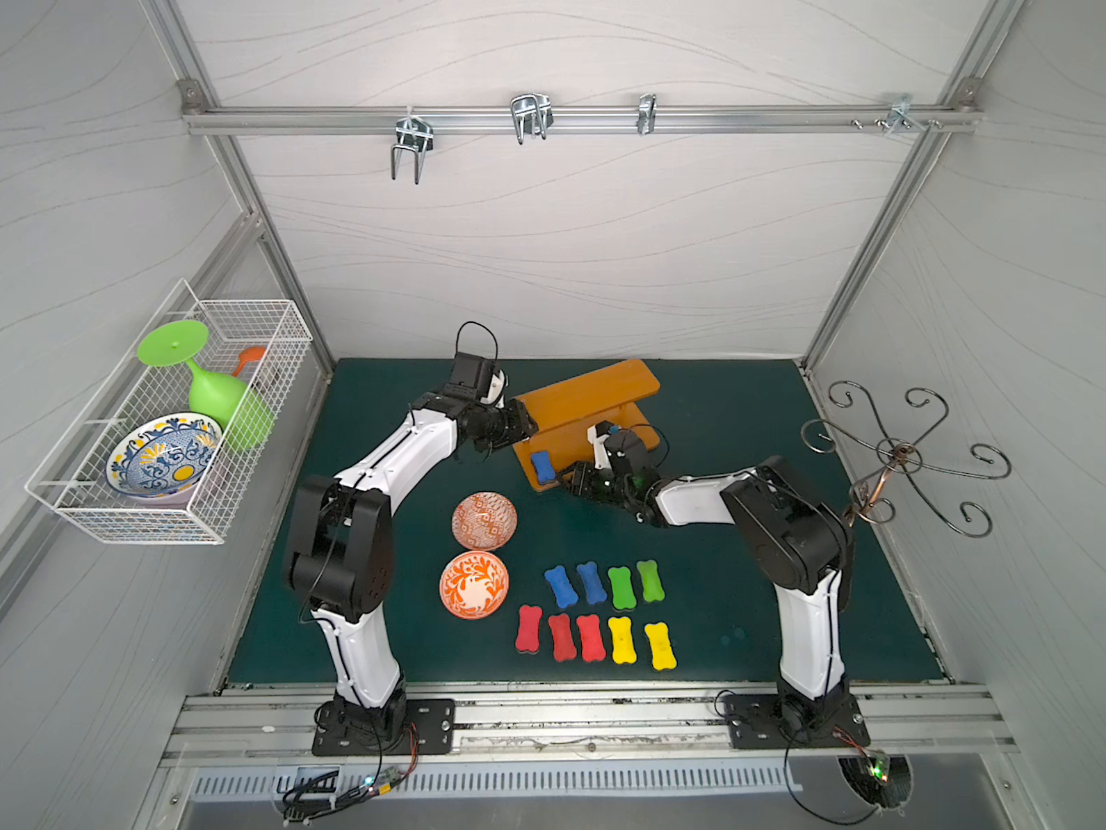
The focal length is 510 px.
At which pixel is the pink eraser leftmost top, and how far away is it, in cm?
(528, 639), 82.2 cm
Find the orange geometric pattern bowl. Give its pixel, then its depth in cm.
(482, 520), 95.9 cm
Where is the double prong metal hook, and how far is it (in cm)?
(418, 134), 79.7 cm
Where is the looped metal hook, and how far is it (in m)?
(532, 114), 0.782 m
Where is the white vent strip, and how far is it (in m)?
(723, 775), 0.720 m
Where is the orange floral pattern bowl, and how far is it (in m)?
(474, 585), 0.880 m
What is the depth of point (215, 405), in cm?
64.2
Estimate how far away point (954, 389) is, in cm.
83.7
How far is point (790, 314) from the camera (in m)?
1.169
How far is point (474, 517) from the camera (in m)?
0.957
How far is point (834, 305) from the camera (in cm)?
113.2
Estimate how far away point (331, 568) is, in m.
0.500
